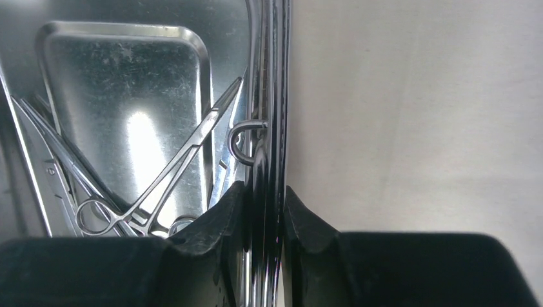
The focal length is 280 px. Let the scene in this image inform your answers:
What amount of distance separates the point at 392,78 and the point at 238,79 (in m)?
0.08

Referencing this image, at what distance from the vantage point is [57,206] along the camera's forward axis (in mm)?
186

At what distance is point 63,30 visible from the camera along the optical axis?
14.6 centimetres

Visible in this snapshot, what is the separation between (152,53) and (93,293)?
143 mm

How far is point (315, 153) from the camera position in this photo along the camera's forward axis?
0.549ft

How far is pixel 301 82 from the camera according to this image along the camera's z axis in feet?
0.50

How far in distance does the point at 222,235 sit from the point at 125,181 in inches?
4.94

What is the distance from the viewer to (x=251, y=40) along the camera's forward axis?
143mm

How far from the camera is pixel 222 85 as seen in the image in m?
0.15

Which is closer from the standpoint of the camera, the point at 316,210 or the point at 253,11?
the point at 253,11

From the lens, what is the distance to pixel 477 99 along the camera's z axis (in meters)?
0.15

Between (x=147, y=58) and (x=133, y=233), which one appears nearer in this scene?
(x=147, y=58)

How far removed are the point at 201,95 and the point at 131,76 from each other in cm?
3.9

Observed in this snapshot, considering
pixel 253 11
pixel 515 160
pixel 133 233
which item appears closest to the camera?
pixel 253 11

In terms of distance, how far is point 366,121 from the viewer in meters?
0.16

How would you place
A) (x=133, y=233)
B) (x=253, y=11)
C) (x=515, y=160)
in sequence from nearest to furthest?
1. (x=253, y=11)
2. (x=515, y=160)
3. (x=133, y=233)

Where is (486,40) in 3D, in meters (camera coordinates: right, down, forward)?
(0.108, -0.057, 0.141)

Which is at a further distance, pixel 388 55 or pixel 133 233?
pixel 133 233

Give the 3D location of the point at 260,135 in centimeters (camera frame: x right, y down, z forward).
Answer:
(-0.6, -1.0, 15.5)

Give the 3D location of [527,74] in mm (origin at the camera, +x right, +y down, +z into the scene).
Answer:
(133, -41, 145)

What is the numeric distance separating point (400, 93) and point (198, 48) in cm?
11.1

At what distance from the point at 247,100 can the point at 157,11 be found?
0.208 feet

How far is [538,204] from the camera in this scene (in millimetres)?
171
